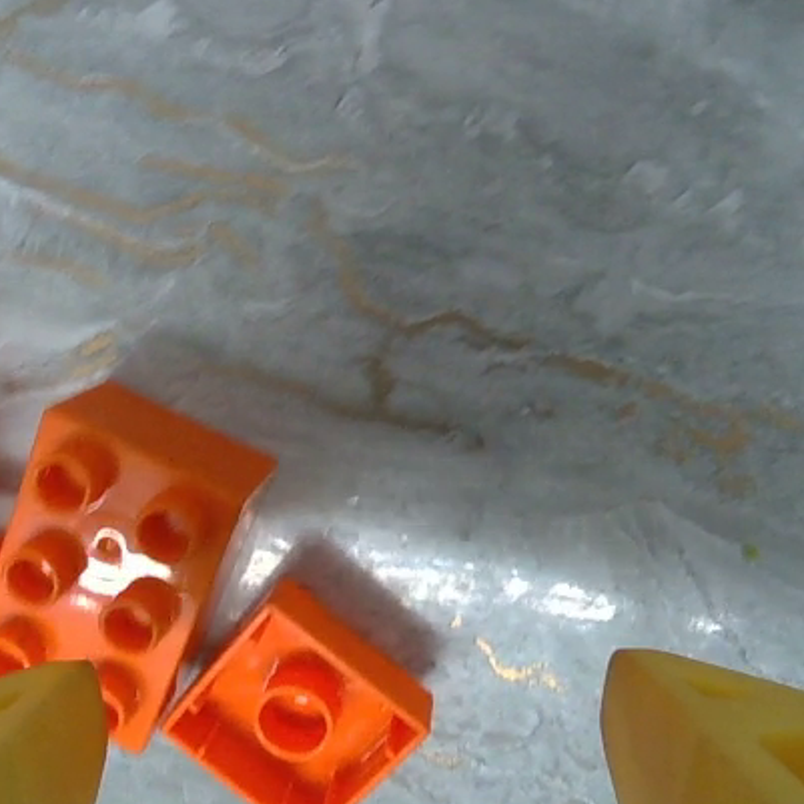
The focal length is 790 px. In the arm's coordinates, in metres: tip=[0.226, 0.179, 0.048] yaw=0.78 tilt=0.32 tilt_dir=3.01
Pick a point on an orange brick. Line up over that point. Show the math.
Orange brick: pixel (299, 716)
Where the gripper would land: (396, 575)
Offset right in the image: about -0.015 m
Offset up in the image: about -0.023 m
Image right, in the arm's axes = (cos(yaw), sin(yaw)) = (cos(0.78), sin(0.78)) = (0.711, 0.703)
Image up, in the arm's axes = (-sin(yaw), cos(yaw)) = (-0.703, 0.711)
Move = offset right * image right + offset up * image up = -0.015 * (0.711, 0.703) + (-0.023) * (-0.703, 0.711) = (0.006, -0.027) m
Target = tip + move = (0.226, 0.179) + (0.006, -0.027) = (0.232, 0.152) m
Distance to move = sqrt(0.006^2 + (-0.027)^2) = 0.028 m
Lined up before the move (within 0.02 m)? 0.028 >= 0.02, so no
